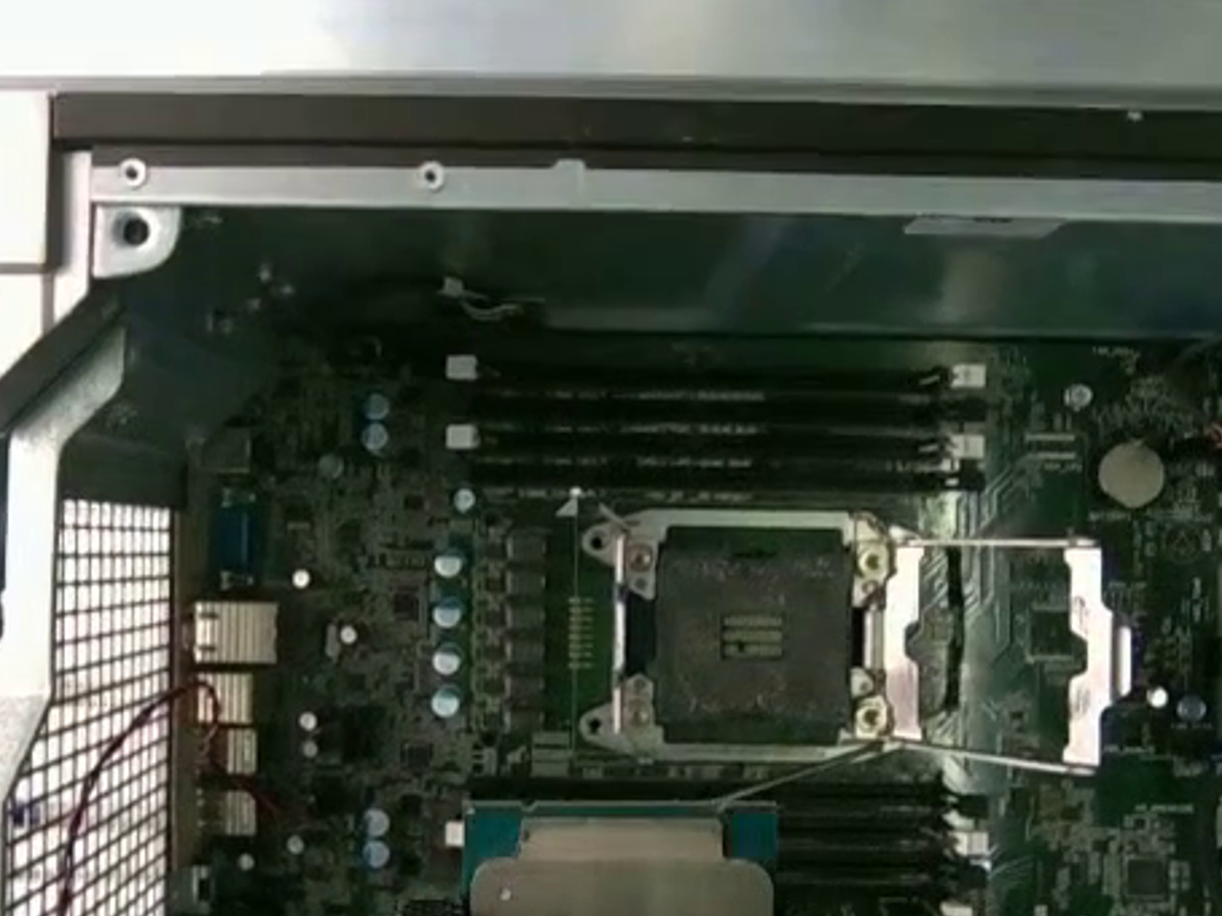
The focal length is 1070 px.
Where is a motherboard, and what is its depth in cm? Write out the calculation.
Location: (879, 586)
Endpoints: (203, 671), (1213, 708)
Size in the image = sqrt((1213 - 203)^2 + (708 - 671)^2) = 1011 px
True size: about 30.0 cm
Distance from the camera = focal length * true size / size in the image = 1070 * 30.0 / 1011 = 31.8 cm
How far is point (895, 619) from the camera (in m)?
0.314
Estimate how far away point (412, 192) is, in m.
0.177
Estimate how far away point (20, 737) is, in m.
0.183
